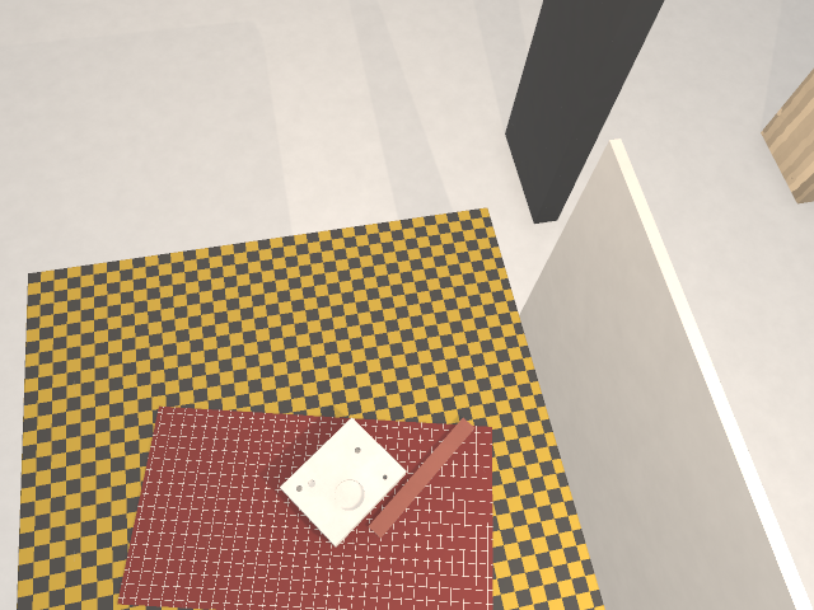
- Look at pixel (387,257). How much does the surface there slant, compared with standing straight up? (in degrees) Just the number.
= 90
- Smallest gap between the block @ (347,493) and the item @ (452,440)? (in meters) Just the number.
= 0.009
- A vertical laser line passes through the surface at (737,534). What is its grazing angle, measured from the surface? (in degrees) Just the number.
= 0
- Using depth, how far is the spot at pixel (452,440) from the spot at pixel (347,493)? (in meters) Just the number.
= 0.174
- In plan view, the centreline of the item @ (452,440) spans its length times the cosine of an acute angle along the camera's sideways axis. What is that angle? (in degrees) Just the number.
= 49
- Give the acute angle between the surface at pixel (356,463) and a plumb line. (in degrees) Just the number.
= 90
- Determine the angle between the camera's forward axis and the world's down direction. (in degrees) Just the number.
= 25
